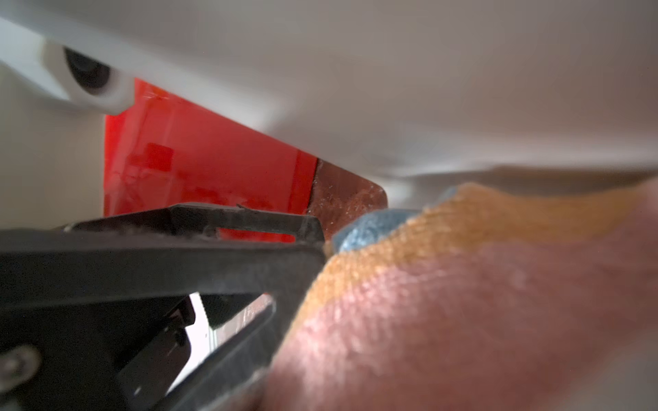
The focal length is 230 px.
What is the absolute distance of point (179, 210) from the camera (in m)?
0.12

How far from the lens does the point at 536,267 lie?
6.2 centimetres

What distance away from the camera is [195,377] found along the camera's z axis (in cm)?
6.6

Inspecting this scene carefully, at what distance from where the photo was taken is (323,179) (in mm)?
232

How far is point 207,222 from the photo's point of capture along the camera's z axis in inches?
4.90

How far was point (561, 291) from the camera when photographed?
0.06m

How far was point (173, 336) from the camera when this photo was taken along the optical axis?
102 mm

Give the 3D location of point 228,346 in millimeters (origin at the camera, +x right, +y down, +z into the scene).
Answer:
(-26, 36, 64)

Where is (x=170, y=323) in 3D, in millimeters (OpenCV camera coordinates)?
(-67, 48, 102)

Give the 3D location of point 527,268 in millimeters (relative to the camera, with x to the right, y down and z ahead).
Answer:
(56, 15, 62)

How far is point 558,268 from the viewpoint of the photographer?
62 mm

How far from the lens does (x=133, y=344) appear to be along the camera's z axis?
88 millimetres
